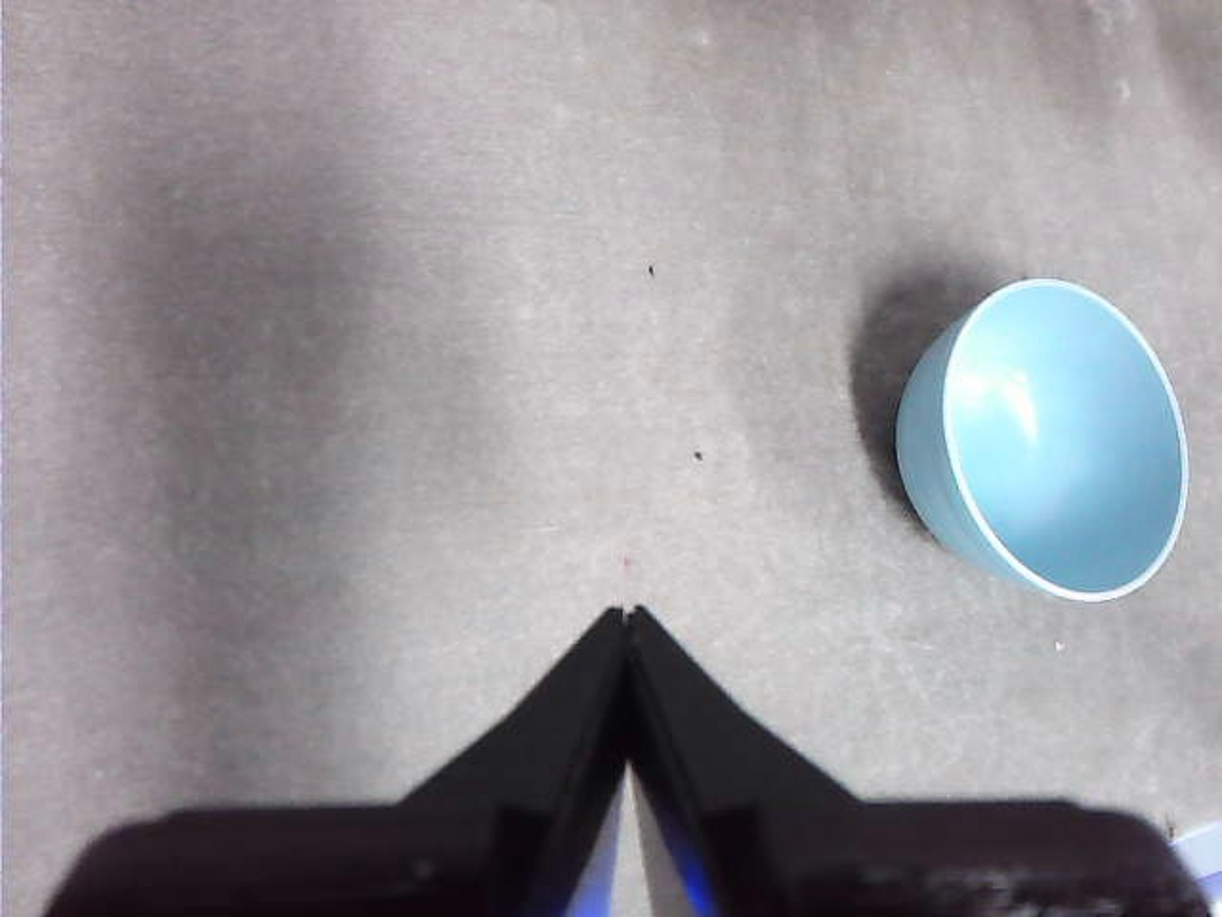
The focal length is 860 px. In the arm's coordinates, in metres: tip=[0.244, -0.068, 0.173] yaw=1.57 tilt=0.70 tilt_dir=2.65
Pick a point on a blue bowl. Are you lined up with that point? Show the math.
Blue bowl: pixel (1041, 447)
Where the gripper would land if lowered straight down: (437, 673)
Gap right in the image ≈ 0.246 m
Gap up in the image ≈ 0.092 m
Image right, in the arm's axes = (cos(yaw), sin(yaw)) = (cos(1.57), sin(1.57)) = (0.001, 1.000)
Image up, in the arm's axes = (-sin(yaw), cos(yaw)) = (-1.000, 0.001)
Move = gap right × image right + gap up × image up = 0.246 × (0.001, 1.000) + 0.092 × (-1.000, 0.001) = (-0.092, 0.246) m
Target = tip + move = (0.244, -0.068) + (-0.092, 0.246) = (0.152, 0.178) m
Length of the move = √((-0.092)² + 0.246²) = 0.263 m
Lined up (within 0.02 m)? 0.263 ≥ 0.02, so no
